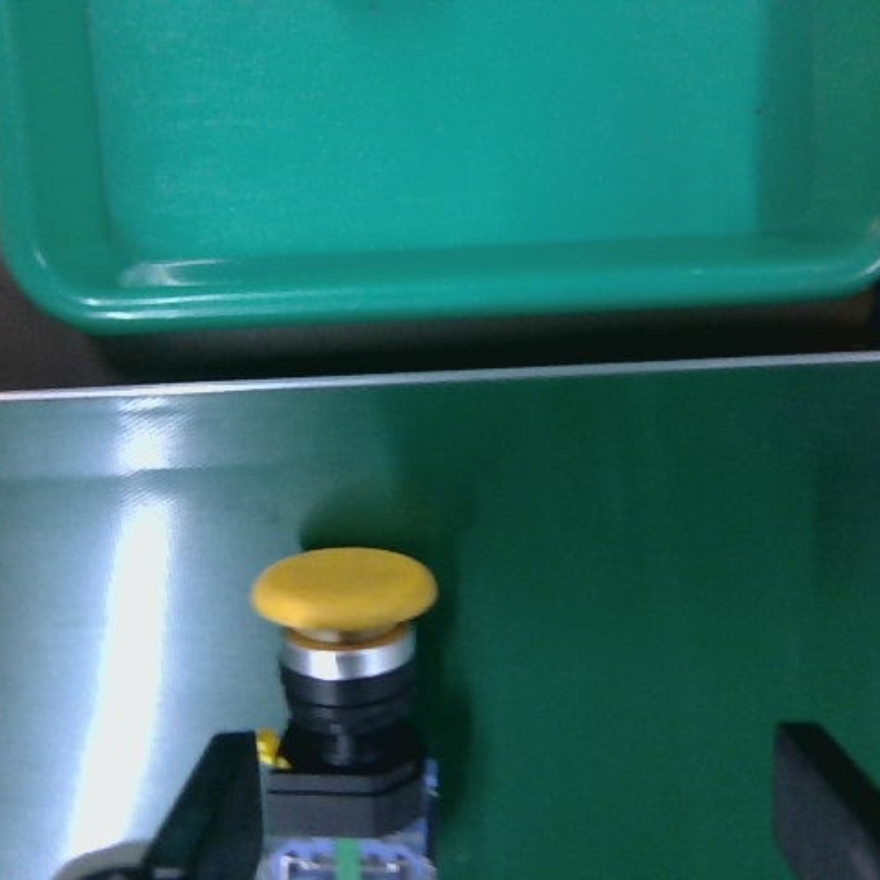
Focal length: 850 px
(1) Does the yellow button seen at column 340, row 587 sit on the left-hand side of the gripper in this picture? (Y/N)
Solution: Y.
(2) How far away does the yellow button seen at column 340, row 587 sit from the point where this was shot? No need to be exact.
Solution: Roughly 7 inches.
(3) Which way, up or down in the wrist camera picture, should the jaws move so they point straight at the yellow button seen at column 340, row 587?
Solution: Up.
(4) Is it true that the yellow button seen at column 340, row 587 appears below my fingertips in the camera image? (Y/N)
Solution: N.
